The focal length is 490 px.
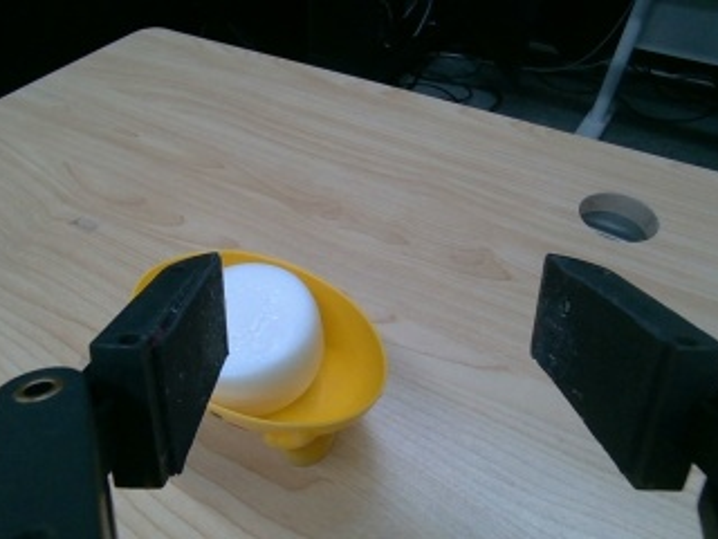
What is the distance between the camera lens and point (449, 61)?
5.945 ft

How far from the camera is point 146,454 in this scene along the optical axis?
70 millimetres

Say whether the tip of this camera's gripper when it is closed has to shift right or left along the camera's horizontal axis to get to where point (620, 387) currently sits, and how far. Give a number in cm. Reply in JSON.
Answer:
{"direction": "right", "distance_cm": 3.7}

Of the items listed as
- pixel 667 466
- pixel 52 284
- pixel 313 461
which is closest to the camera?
pixel 667 466

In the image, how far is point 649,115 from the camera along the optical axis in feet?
5.377

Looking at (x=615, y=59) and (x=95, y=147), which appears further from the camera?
(x=615, y=59)

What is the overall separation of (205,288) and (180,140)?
14.06 inches

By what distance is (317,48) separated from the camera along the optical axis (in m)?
1.348

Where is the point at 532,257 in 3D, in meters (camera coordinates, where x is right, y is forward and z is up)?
(0.109, 0.311, 0.008)

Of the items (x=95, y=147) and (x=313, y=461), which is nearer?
(x=313, y=461)

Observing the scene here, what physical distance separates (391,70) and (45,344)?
158.0 centimetres

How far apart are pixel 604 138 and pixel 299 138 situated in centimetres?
144.7

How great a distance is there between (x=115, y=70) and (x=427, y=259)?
15.72 inches

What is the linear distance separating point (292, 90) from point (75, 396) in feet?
1.435

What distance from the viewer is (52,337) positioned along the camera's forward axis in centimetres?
27.3

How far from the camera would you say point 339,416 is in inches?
7.16

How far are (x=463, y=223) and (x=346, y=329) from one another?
0.489 feet

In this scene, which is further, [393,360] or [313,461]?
[393,360]

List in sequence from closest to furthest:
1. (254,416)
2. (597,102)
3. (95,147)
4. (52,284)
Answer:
(254,416)
(52,284)
(95,147)
(597,102)

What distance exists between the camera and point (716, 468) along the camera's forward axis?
0.068 metres

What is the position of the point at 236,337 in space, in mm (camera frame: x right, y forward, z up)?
(-50, 197, -28)

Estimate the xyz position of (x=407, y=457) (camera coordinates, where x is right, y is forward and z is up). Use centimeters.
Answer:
(2.2, 22.7, -8.7)

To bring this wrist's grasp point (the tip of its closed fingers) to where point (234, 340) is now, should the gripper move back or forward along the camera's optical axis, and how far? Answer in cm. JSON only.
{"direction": "forward", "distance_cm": 8.4}

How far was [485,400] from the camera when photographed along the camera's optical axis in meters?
0.245

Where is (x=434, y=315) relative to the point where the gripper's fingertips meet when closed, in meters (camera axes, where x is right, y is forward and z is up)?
(0.038, 0.168, -0.020)

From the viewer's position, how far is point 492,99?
5.359ft

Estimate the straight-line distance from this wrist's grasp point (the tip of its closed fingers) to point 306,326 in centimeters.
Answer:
9.6
